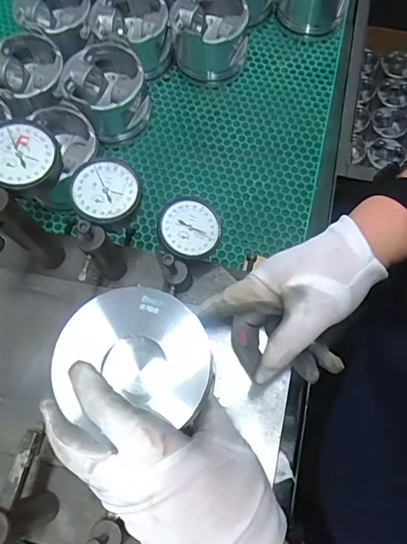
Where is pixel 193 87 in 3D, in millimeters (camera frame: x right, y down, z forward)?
(-15, -269, 656)

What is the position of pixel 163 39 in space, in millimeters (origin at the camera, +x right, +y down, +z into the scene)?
(-57, -335, 649)

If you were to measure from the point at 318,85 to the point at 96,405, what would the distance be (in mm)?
587

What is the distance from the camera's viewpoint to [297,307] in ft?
0.984

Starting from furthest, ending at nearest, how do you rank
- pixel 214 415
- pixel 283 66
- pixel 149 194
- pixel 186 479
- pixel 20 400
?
pixel 283 66 → pixel 149 194 → pixel 20 400 → pixel 214 415 → pixel 186 479

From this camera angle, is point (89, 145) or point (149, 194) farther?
point (149, 194)

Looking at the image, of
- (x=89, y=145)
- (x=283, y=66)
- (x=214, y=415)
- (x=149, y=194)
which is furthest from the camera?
(x=283, y=66)

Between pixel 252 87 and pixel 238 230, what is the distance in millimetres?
242

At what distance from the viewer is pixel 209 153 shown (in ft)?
2.005

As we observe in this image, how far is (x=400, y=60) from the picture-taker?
1675mm

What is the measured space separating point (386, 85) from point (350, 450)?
1611 millimetres

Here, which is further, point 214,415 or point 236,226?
point 236,226

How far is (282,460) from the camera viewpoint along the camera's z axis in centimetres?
45.3

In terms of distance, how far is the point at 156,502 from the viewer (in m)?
0.245

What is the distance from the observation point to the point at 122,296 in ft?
0.969

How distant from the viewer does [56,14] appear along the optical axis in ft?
2.128

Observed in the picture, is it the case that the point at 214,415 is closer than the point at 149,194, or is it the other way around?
the point at 214,415

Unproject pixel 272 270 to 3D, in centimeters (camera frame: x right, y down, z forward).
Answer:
(5.0, -0.1, 32.0)

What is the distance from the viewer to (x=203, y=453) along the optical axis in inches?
10.17

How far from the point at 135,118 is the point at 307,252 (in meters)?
0.370

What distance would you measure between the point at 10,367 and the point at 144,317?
0.163 meters

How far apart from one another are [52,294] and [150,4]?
46.2cm

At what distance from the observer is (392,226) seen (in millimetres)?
312
